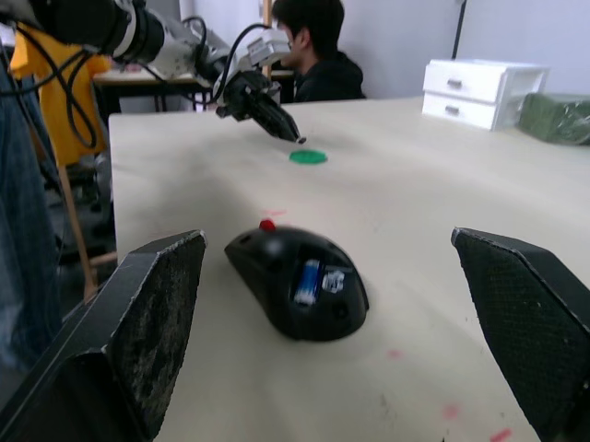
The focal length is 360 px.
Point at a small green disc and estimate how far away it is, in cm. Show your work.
Location: (304, 157)
Endpoints: (289, 157), (326, 157)
Span in the image = 326 − 289 = 37 px
Actual span ≈ 4.7 cm
Depth = focal length × actual span / span in the image = 360 × 4.7 / 37 = 45.7 cm
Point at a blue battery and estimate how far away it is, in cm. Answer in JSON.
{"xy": [306, 295], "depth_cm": 19.0}
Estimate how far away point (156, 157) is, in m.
0.46
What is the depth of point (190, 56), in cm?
45.4
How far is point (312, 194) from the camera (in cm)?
36.3
